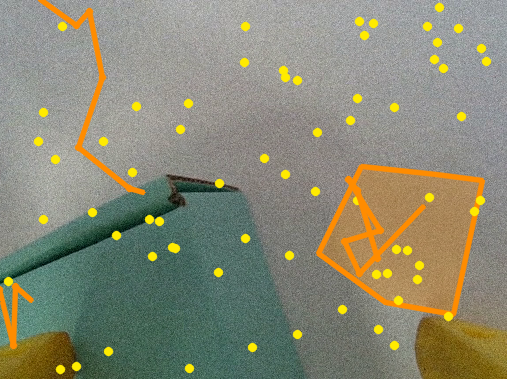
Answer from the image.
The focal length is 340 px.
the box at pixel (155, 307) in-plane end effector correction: left 2.0 centimetres, up 1.7 centimetres
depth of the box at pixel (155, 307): 8.1 centimetres
